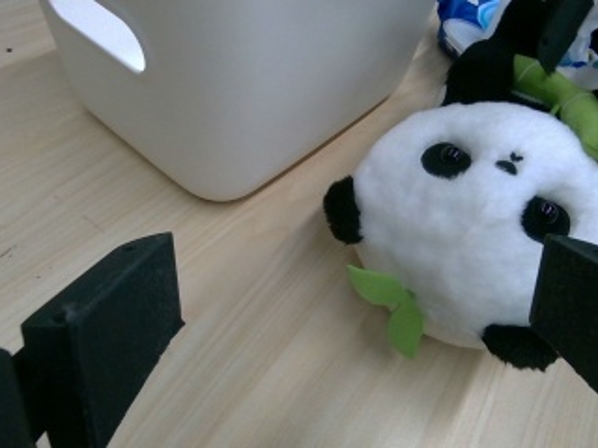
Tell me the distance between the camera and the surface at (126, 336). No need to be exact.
around 0.08m
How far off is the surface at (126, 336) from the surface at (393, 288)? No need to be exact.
around 0.15m
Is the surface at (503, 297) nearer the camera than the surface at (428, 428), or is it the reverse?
the surface at (503, 297)
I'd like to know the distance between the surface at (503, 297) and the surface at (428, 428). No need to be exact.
around 0.08m
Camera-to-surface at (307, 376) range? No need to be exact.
around 0.21m
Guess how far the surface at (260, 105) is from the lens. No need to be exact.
around 0.22m
